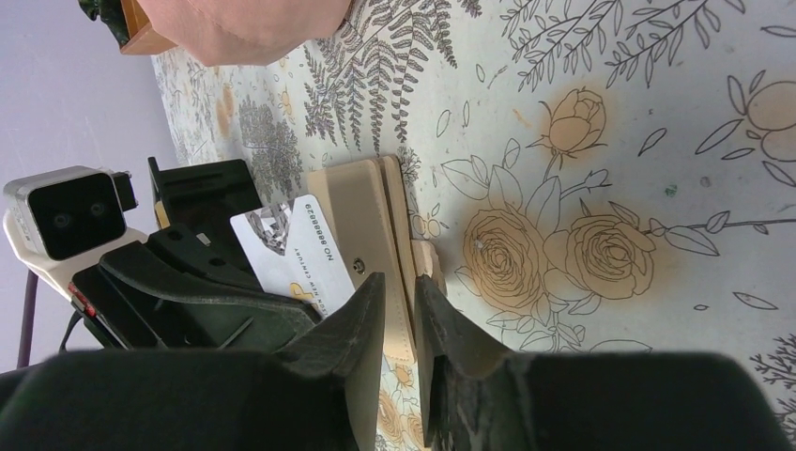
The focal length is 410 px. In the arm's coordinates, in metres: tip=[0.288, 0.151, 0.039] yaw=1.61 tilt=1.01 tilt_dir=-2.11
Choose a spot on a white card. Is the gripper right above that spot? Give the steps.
White card: pixel (283, 232)
Where the gripper would land: (466, 255)
Gap right in the picture ≈ -0.052 m
Gap up in the picture ≈ 0.008 m
Picture right, in the arm's axes = (cos(yaw), sin(yaw)) = (cos(1.61), sin(1.61)) = (-0.039, 0.999)
Picture up, in the arm's axes = (-sin(yaw), cos(yaw)) = (-0.999, -0.039)
Move = gap right × picture right + gap up × picture up = -0.052 × (-0.039, 0.999) + 0.008 × (-0.999, -0.039) = (-0.006, -0.052) m
Target = tip + move = (0.288, 0.151) + (-0.006, -0.052) = (0.282, 0.099) m
Distance to move = √((-0.006)² + (-0.052)²) = 0.052 m
Lined up (within 0.02 m)? 0.052 ≥ 0.02, so no
